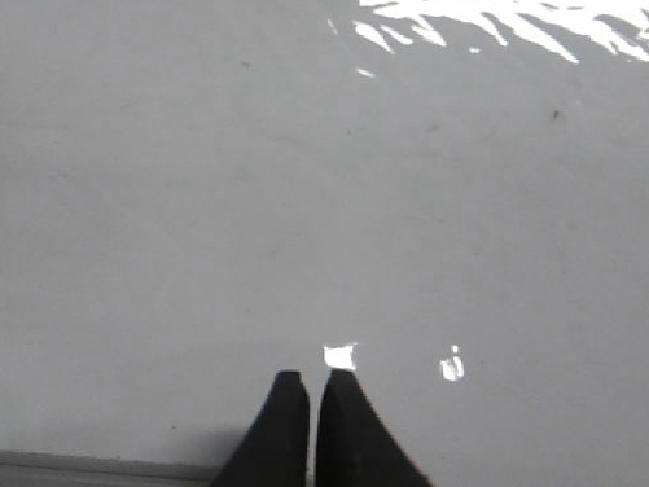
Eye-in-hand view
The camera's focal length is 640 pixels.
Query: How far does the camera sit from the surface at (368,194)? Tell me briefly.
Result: 16.1 cm.
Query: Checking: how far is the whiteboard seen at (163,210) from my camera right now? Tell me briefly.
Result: Around 15.8 cm.
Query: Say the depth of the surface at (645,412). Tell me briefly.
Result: Somewhere near 16.2 cm.
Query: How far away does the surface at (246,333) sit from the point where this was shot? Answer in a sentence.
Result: I'd say 15.7 cm.
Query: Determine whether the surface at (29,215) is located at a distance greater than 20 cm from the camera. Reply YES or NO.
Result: NO.
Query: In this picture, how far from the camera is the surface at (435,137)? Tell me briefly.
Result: Around 16.3 cm.
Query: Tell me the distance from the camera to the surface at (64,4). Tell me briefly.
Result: About 15.9 cm from the camera.
